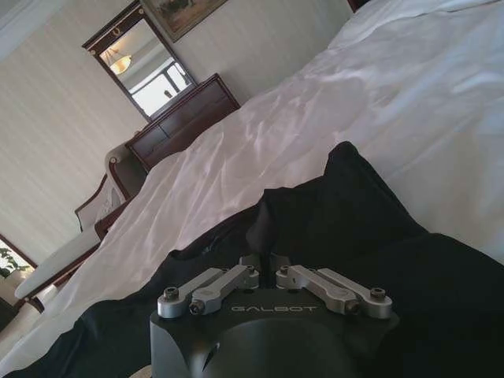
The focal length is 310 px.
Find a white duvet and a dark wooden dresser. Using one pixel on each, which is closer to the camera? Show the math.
White duvet: at (406, 84), depth ≈ 46.1 cm
Dark wooden dresser: at (210, 101), depth ≈ 293.8 cm
Comparison: 46.1 < 293.8
Closer to the camera: white duvet
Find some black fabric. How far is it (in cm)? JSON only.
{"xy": [342, 222], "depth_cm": 28.8}
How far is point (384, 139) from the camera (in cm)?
37.3
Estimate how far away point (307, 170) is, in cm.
42.7
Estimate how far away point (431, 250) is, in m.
0.201
